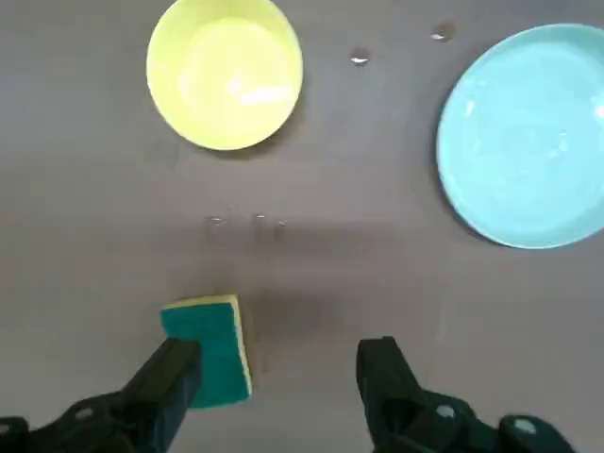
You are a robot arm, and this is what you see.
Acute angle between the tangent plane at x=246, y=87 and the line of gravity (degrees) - 89 degrees
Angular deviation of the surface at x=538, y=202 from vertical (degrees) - 88 degrees
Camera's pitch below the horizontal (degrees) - 80 degrees
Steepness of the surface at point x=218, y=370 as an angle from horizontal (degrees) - 3 degrees
